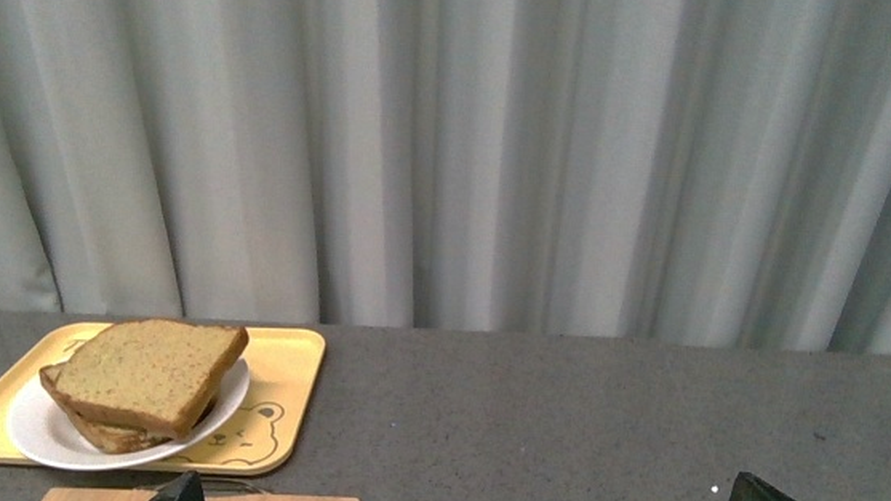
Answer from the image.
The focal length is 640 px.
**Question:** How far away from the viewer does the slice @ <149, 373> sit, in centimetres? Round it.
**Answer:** 52 cm, roughly.

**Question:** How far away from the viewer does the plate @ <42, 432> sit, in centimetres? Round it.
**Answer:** 52 cm, roughly.

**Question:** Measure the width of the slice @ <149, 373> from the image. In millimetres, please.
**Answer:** About 133 mm.

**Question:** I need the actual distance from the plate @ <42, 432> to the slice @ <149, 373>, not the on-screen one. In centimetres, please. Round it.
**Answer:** roughly 10 cm

